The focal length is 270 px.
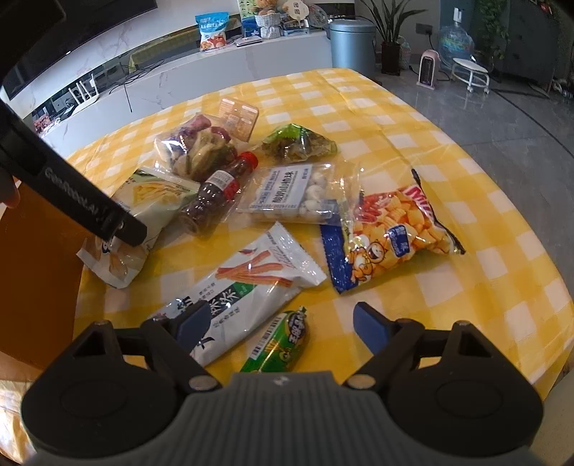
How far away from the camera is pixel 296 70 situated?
1.273 metres

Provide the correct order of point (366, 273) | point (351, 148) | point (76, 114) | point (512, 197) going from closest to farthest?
point (366, 273), point (351, 148), point (512, 197), point (76, 114)

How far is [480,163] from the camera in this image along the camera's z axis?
0.810 metres

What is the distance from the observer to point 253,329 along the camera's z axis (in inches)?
6.47

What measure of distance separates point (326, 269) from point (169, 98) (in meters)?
1.447

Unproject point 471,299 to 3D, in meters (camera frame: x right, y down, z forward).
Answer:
(0.135, 0.041, 0.156)

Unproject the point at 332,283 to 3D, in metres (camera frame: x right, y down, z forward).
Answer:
(0.033, 0.028, 0.181)

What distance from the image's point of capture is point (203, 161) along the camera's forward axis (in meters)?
0.231

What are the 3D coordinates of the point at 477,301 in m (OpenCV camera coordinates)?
(0.140, 0.042, 0.154)

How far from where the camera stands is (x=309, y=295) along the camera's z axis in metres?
0.179

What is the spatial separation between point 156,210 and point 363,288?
0.173 m

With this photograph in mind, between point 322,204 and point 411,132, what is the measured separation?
0.591ft

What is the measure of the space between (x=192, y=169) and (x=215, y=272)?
0.343 feet

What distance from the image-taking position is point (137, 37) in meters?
1.041

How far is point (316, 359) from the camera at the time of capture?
0.153m

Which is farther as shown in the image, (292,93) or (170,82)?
(170,82)

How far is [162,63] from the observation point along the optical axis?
121.0cm

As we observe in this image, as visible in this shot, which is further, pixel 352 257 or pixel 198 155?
pixel 198 155

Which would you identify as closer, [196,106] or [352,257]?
[352,257]

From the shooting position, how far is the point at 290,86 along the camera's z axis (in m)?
0.399

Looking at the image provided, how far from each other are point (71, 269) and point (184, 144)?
0.169 metres

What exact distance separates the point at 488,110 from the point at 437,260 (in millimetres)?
1598

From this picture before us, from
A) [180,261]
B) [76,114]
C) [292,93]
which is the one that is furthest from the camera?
[76,114]
